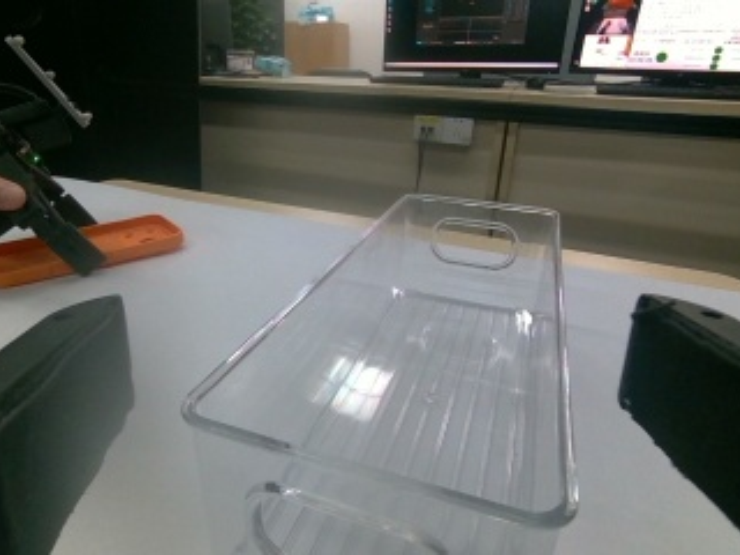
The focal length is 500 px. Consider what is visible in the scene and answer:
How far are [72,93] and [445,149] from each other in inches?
44.47

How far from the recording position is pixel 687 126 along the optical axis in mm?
1021

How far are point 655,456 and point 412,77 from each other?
1760mm

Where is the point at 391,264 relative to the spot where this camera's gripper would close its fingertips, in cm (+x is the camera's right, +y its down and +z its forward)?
(1.4, -1.5, 22.8)

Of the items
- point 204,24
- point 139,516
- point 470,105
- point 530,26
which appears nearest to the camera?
point 139,516

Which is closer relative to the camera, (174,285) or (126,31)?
(174,285)

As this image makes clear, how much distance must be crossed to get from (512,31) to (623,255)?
2.662 feet

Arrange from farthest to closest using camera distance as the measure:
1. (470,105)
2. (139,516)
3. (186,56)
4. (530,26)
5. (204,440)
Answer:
(530,26) → (186,56) → (470,105) → (139,516) → (204,440)

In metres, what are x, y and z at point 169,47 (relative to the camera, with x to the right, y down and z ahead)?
(-0.551, -0.634, 1.337)

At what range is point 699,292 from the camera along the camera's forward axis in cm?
40.8

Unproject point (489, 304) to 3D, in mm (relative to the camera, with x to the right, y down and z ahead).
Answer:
(82, 19, 359)

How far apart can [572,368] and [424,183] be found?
135.2cm

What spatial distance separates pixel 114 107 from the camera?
1.456m

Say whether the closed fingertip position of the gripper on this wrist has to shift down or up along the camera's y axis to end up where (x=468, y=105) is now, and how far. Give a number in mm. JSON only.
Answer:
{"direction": "up", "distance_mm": 390}

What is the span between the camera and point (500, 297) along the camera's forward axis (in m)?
0.358

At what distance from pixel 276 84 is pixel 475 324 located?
3.963 ft

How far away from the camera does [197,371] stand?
10.77 inches

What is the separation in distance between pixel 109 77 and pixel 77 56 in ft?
0.346

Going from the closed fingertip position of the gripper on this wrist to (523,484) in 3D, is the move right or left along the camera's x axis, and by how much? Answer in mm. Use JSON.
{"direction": "right", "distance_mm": 63}

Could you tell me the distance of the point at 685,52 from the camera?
1.529 metres

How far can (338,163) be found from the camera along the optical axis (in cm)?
165.9

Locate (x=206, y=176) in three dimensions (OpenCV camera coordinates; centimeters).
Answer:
(-61.1, -37.6, 183.7)

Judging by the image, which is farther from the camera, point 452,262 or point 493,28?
point 493,28

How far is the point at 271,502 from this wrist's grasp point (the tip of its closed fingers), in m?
0.066

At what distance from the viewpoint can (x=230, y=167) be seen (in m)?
1.795

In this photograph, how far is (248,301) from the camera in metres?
0.352

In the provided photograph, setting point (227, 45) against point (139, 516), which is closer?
point (139, 516)
